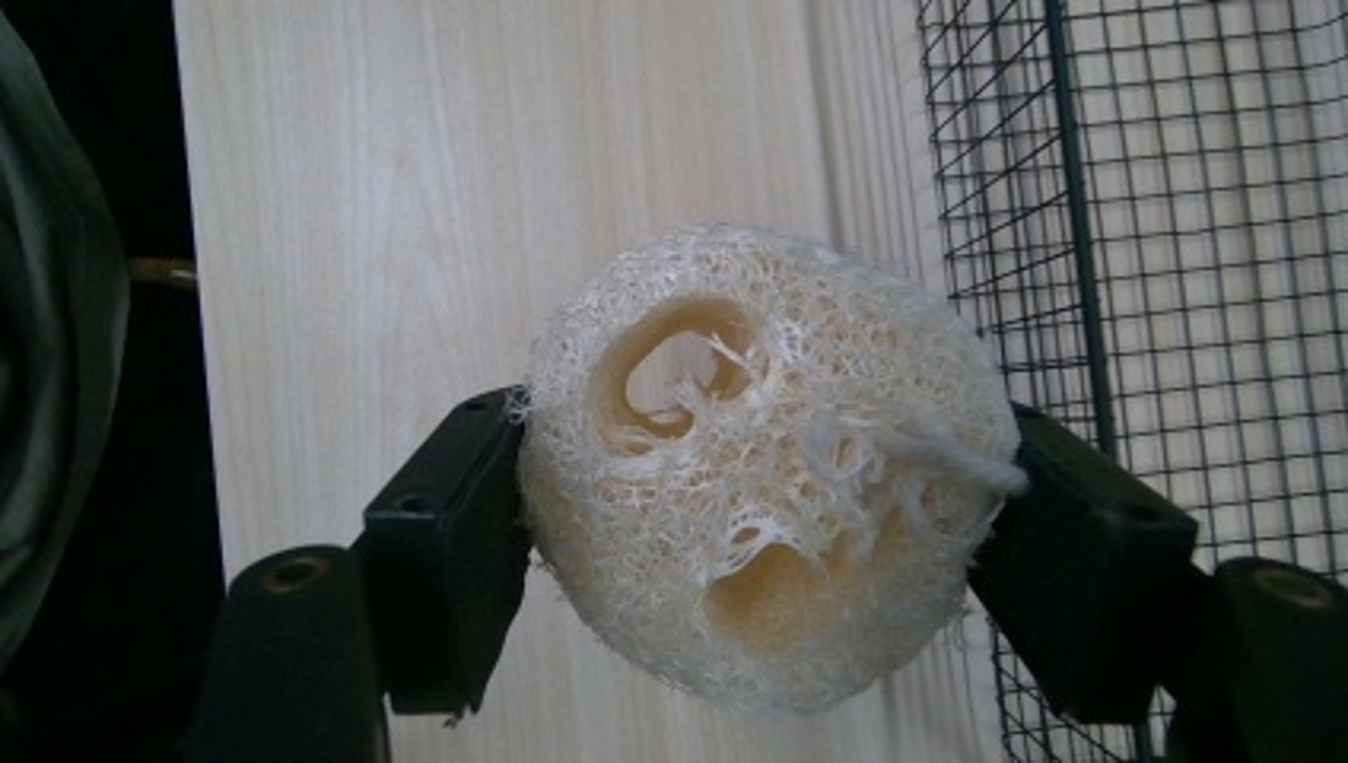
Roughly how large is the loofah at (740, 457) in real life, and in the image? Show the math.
Real size ≈ 5.3 cm
Opposite edges: (531, 356), (966, 568)
Apparent size = √((966 − 531)² + (568 − 356)²) = 484 px
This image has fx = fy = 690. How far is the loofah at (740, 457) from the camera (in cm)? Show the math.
Depth = focal length × real size / apparent size = 690 × 5.3 / 484 = 7.6 cm
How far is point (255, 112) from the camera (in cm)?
22.8
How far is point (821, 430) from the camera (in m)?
0.069
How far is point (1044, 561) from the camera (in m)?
0.072
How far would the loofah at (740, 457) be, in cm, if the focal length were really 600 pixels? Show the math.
Depth = focal length × real size / apparent size = 600 × 5.3 / 484 = 6.6 cm
